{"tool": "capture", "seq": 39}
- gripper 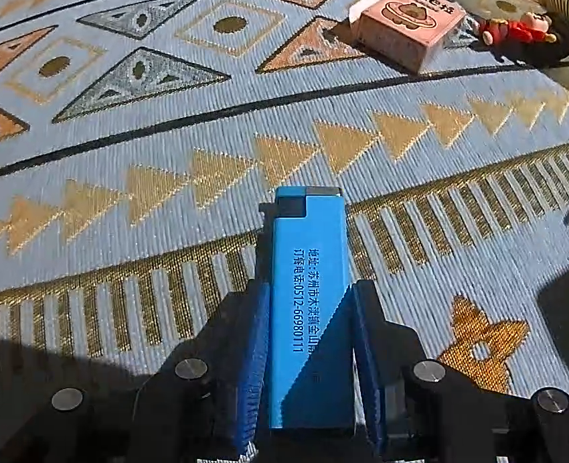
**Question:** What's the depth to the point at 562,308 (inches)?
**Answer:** 5

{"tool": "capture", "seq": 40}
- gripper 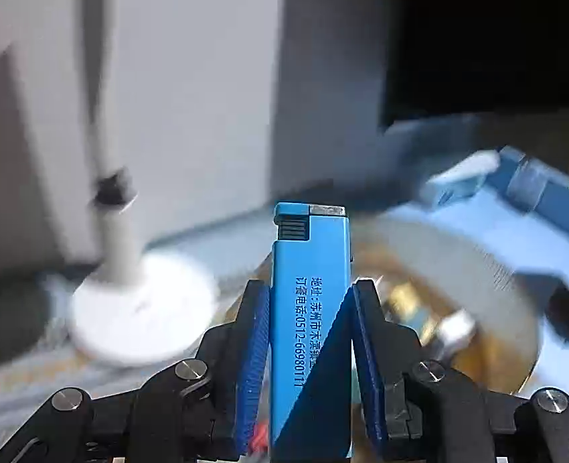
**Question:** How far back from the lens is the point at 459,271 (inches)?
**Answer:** 17

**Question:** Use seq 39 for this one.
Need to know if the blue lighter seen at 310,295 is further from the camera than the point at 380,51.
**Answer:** no

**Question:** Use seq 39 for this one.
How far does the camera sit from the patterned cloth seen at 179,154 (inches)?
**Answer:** 6

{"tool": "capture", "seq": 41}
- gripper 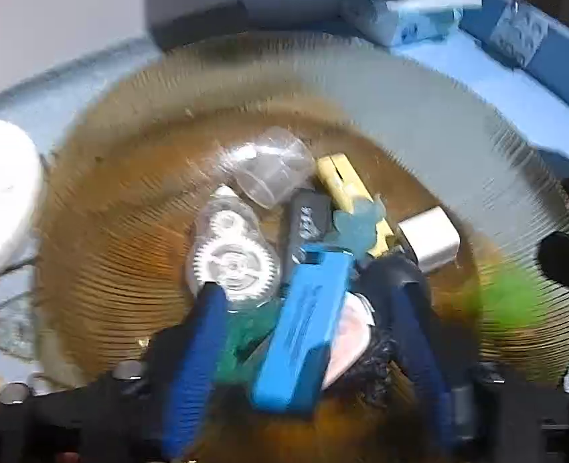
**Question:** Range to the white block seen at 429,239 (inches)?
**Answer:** 9

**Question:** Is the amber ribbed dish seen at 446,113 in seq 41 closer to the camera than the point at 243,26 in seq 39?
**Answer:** no

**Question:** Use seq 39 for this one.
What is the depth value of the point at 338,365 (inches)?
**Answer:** 4

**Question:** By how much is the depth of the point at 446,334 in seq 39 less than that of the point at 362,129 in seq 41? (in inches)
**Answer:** 7

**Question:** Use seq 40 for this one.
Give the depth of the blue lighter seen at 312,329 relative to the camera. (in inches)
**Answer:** 5

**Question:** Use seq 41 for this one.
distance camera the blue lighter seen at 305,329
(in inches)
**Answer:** 6

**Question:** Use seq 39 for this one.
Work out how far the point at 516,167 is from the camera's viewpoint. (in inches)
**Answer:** 6

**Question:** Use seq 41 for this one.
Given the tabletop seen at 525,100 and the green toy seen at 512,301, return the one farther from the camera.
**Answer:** tabletop

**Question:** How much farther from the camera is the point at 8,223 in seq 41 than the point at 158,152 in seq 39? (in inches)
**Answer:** 2

